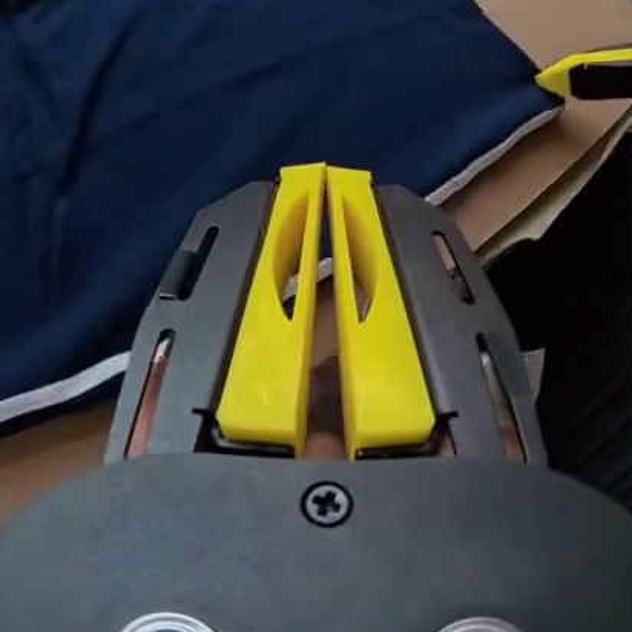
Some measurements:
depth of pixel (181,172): 36 cm
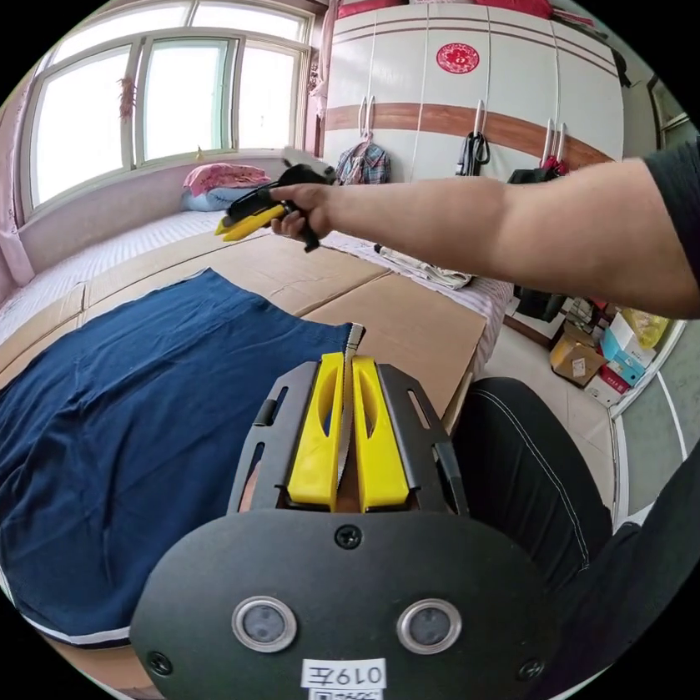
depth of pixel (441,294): 78 cm
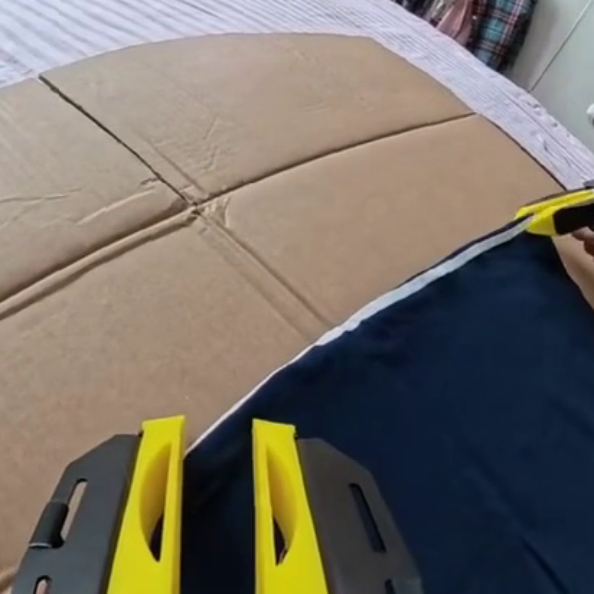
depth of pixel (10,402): 24 cm
